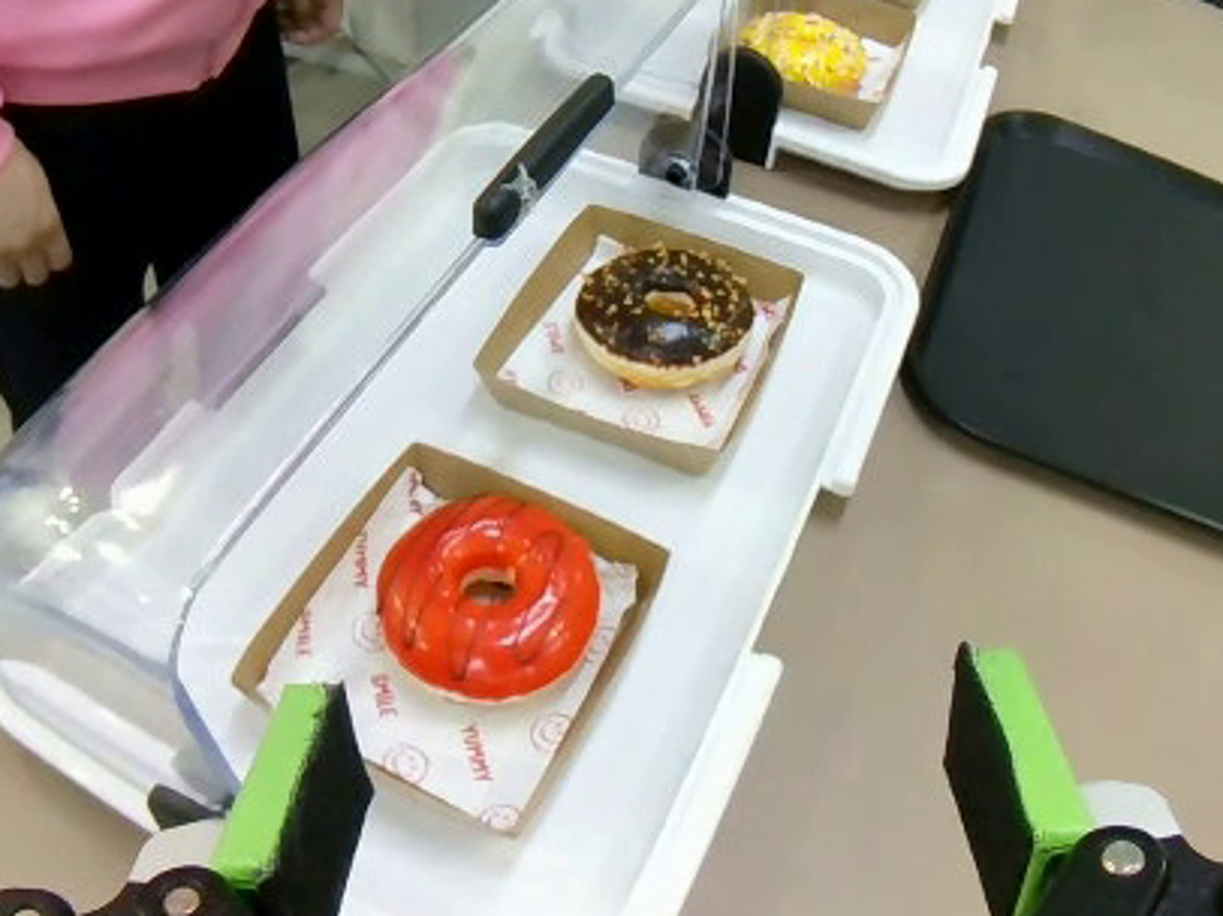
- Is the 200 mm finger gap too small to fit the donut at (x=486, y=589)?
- nope
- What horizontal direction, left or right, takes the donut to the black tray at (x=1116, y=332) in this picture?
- right
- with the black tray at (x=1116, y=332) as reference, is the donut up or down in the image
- down
